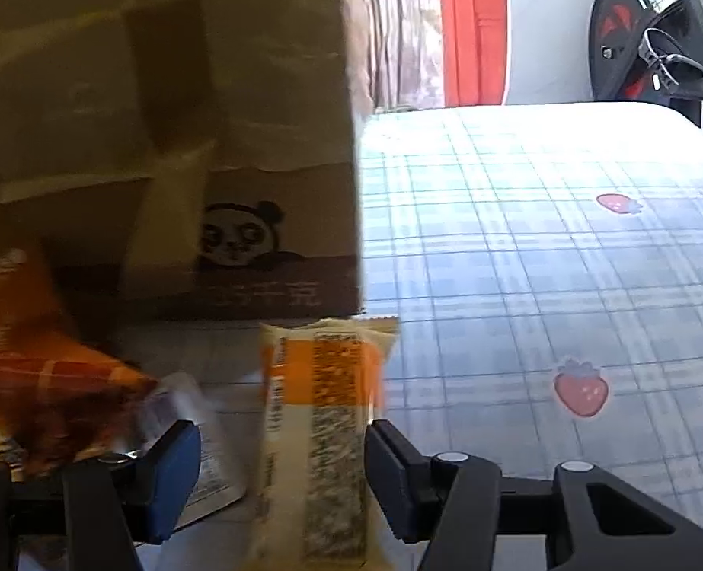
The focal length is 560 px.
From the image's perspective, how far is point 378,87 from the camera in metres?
0.631

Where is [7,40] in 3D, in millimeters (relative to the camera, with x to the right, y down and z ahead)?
(-123, -92, 168)

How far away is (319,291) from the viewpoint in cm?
24.7

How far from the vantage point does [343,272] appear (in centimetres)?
24.0

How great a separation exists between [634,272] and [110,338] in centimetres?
26.6

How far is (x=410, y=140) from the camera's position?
16.16 inches

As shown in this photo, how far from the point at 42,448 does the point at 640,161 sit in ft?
1.322

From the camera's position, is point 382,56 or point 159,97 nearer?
point 159,97

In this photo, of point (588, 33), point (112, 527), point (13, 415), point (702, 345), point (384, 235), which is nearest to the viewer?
point (112, 527)

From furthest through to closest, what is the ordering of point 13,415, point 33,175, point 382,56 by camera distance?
point 382,56, point 33,175, point 13,415

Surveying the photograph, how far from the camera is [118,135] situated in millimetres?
195

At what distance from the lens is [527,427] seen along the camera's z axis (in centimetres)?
20.6

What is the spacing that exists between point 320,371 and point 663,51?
2.903ft

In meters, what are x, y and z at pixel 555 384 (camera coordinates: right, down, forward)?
(0.085, 0.040, 0.221)

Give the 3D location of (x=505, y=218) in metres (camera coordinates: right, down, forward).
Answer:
(0.089, -0.038, 0.318)

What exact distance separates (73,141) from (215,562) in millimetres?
163

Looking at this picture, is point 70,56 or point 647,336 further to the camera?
point 647,336

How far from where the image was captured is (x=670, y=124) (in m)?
0.429

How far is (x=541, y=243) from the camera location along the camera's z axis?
298 mm

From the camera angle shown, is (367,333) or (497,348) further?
(497,348)

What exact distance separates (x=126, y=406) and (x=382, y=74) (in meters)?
0.553

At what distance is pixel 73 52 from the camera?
173 millimetres

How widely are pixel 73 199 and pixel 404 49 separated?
49.9 cm
